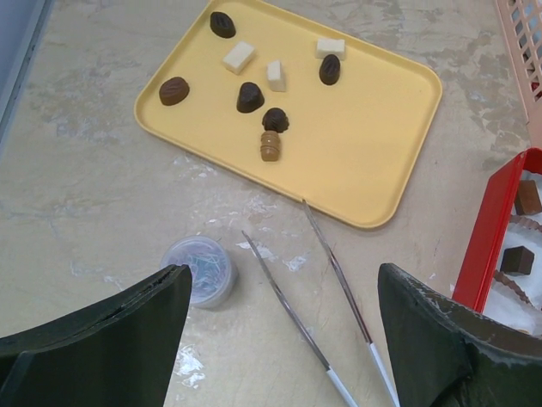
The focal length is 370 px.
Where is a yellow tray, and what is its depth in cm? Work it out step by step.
Position in the image: (354, 137)
Edges: (168, 56), (416, 157)
Apparent size = √((416 − 168)² + (157 − 56)²) = 268 px
True size ≈ 30.9 cm
Distance = focal length × true size / apparent size = 370 × 30.9 / 268 = 42.7 cm
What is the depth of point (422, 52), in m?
0.463
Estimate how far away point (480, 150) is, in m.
0.419
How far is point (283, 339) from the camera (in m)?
0.344
